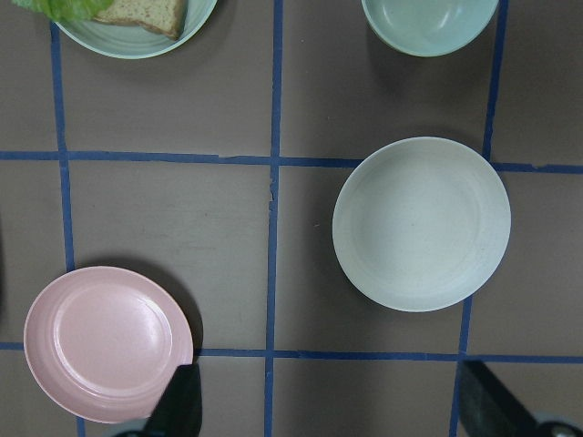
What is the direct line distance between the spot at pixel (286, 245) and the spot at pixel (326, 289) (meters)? 0.074 m.
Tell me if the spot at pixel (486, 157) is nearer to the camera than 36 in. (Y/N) Y.
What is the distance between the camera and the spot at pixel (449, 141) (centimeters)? 45.6 cm.
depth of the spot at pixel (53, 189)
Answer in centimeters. 49.1 cm.
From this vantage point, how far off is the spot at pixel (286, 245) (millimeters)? 505 mm.
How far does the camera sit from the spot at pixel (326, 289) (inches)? 20.3 in.
